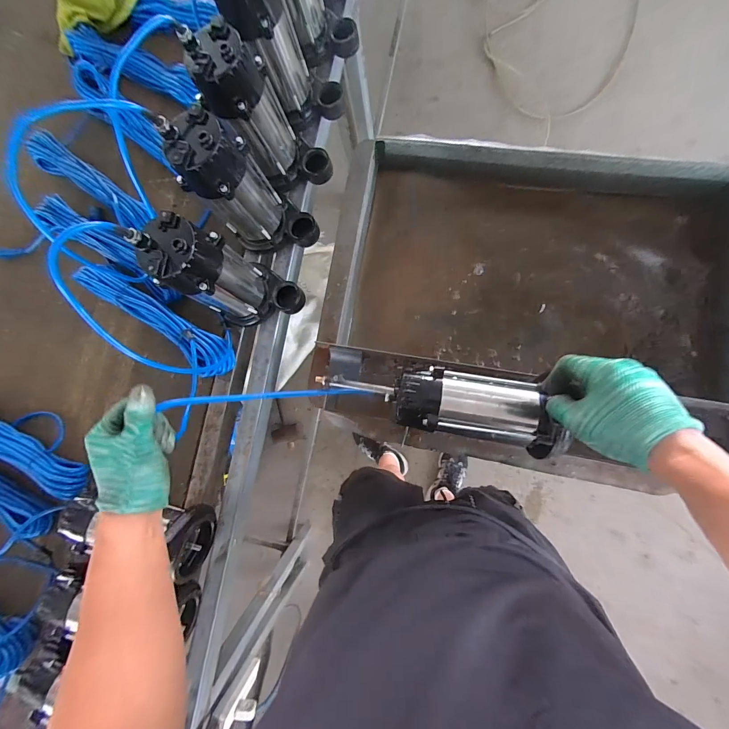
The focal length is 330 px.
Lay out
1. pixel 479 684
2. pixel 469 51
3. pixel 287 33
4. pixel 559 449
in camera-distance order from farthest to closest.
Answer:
pixel 469 51 → pixel 287 33 → pixel 559 449 → pixel 479 684

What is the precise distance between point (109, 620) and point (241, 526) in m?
0.337

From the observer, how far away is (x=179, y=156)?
0.422 m

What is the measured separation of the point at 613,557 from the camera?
117.5cm

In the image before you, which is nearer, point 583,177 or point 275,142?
point 275,142

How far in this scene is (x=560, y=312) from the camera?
26.47 inches

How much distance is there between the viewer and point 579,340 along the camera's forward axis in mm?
654

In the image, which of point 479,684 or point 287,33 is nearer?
point 479,684

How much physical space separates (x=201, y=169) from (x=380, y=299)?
404mm

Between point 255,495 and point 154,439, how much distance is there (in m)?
1.040

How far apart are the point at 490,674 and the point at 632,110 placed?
242.5cm

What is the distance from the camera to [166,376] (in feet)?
2.175

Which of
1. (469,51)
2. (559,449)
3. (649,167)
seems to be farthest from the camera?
(469,51)

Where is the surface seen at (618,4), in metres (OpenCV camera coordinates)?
(1.212, -1.719, 1.564)

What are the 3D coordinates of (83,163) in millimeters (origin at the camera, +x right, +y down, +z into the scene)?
(-598, -427, 696)

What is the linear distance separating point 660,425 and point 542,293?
0.470m

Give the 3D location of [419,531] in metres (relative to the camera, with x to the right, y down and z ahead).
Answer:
(0.071, 0.215, 0.422)

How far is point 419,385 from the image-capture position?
46.7 centimetres

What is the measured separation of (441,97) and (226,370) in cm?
169.8

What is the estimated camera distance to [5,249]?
30.48 inches

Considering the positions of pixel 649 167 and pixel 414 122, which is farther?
pixel 414 122

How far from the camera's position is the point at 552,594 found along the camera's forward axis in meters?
0.322

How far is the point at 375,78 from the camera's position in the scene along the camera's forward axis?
1.385 meters
